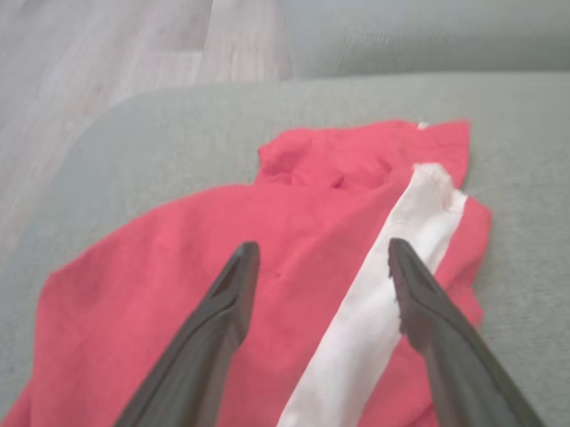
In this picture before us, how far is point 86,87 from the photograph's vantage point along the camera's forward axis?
93.6 centimetres

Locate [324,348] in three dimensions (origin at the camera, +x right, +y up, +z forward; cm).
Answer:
(1.6, -5.3, 12.6)

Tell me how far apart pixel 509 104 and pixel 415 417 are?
240mm

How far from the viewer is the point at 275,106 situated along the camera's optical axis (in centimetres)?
26.4

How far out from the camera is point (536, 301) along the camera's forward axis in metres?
0.147

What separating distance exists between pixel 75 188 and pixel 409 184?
0.220 m

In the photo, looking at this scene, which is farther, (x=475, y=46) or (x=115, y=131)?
(x=475, y=46)

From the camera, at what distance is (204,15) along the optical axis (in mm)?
1149

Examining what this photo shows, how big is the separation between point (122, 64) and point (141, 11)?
13.33 inches

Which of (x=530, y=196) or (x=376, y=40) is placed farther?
(x=376, y=40)

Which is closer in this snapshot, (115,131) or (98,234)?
(98,234)

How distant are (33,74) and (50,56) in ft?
0.305

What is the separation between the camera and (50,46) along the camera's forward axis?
107.7cm

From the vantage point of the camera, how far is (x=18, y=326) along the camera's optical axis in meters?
0.184

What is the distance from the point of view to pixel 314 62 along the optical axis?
1.634ft

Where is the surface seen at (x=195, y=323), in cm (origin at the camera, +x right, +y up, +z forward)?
(-2.0, -2.5, 7.5)

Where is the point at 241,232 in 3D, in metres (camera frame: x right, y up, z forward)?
(-0.019, -0.008, 0.151)

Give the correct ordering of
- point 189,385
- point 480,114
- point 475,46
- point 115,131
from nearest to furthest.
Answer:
point 189,385 < point 480,114 < point 115,131 < point 475,46

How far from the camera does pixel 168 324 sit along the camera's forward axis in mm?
128

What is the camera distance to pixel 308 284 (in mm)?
136

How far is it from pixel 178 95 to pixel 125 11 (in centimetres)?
116.9

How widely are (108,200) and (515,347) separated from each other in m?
0.245

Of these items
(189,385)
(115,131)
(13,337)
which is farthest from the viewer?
(115,131)
